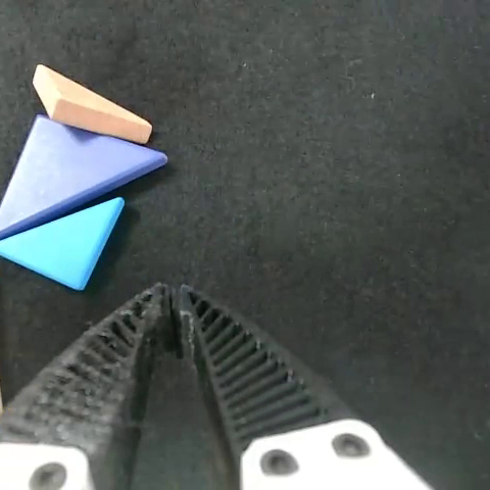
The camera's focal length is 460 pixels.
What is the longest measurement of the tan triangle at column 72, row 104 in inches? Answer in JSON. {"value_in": 2}
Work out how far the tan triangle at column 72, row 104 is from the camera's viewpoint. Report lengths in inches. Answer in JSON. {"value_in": 6}
